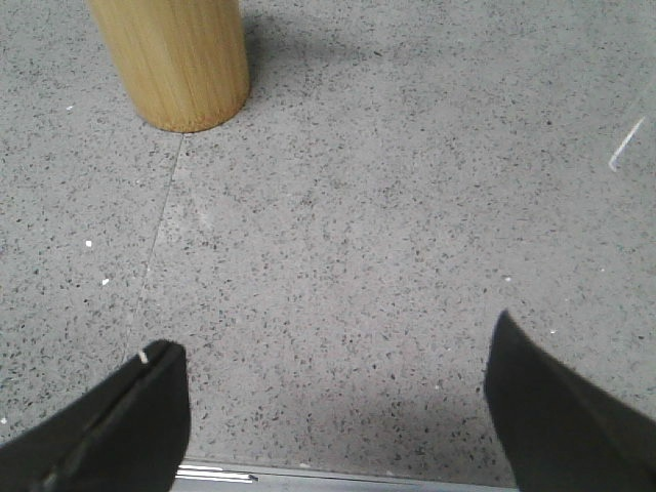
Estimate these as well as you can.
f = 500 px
The bamboo holder at (174, 55) is how far from the camera in metres? Return JSON. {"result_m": 0.275}
Of the point at (292, 328) and the point at (636, 82), which one is farther from the camera? Return JSON. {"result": "point at (636, 82)"}
Which is further off, the point at (474, 340) or the point at (188, 106)? Return JSON. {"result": "point at (188, 106)"}
Could you estimate how far the point at (76, 357) is from the camera in metres? Return JSON. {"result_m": 0.258}
Estimate depth: the point at (341, 182). (in metres) Return JSON. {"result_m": 0.310}
Please report the distance between the lens and the point at (446, 371). (in metres) Return JSON. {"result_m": 0.255}
